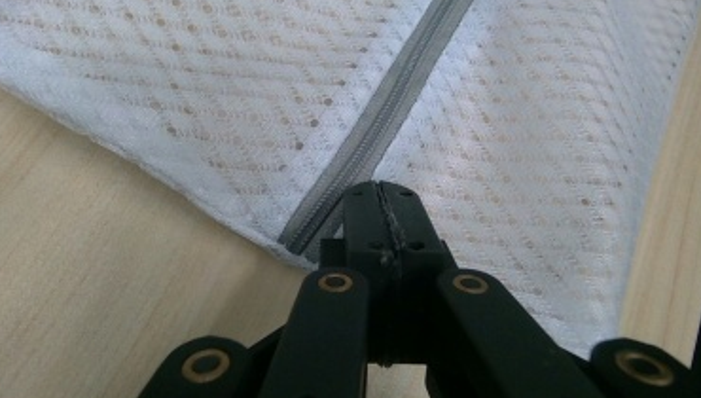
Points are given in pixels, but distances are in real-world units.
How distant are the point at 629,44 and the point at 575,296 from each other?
9.5 centimetres

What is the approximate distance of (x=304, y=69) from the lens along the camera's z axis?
120mm

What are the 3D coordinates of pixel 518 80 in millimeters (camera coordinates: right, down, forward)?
(55, -39, 136)

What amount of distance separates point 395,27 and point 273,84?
0.044 m

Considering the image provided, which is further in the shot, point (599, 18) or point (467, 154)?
point (599, 18)

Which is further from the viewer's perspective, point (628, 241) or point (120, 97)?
point (628, 241)

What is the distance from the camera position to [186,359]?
0.055 m

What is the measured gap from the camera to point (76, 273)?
98 millimetres

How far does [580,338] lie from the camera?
0.401ft

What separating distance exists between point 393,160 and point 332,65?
3.4 centimetres

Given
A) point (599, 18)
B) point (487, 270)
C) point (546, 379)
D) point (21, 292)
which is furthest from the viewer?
point (599, 18)

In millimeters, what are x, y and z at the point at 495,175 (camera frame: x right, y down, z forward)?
(44, -7, 126)

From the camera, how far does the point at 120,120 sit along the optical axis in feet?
0.351

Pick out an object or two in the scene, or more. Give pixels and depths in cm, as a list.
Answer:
- zipper [395,97]: 12.4 cm

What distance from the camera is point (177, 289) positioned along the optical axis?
102 mm

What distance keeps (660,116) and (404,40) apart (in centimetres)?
9.7

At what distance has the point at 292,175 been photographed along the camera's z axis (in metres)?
0.114

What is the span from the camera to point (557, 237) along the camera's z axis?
4.98 inches
